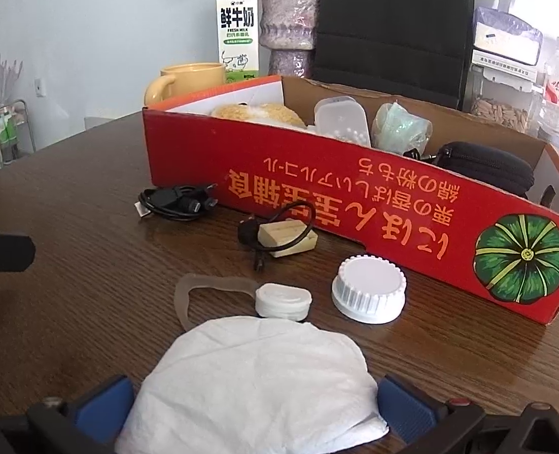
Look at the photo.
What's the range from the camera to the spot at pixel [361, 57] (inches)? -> 22.9 inches.
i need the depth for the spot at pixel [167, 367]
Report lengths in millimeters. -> I'd say 125 millimeters.
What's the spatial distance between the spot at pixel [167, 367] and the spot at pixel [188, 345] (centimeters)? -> Just about 1.3 centimeters.
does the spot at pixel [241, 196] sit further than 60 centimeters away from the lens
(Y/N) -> N
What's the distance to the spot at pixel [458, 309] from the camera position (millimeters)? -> Approximately 199 millimeters.
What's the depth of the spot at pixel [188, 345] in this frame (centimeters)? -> Somewhere near 13.4 centimeters.
